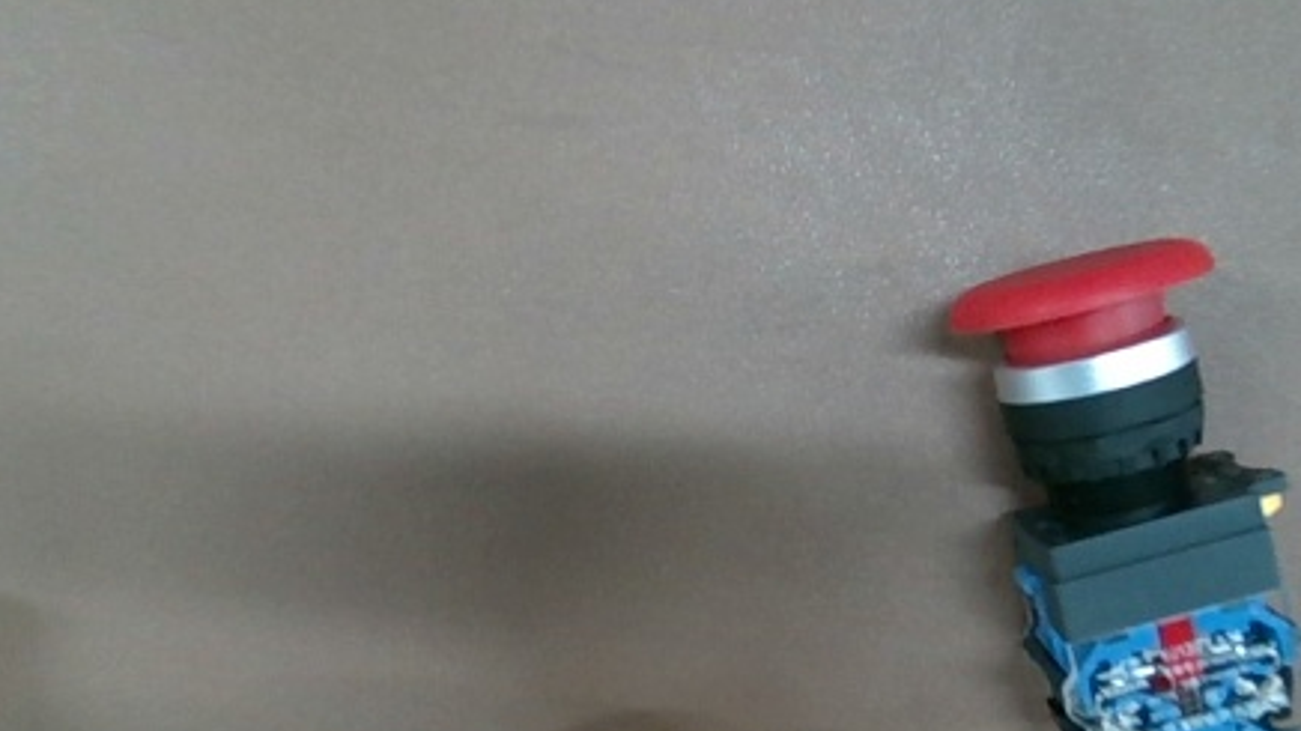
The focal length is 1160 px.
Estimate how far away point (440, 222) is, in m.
0.196
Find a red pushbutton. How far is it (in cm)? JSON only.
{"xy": [1078, 305], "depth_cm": 16.0}
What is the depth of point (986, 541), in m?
0.198
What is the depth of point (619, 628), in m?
0.203
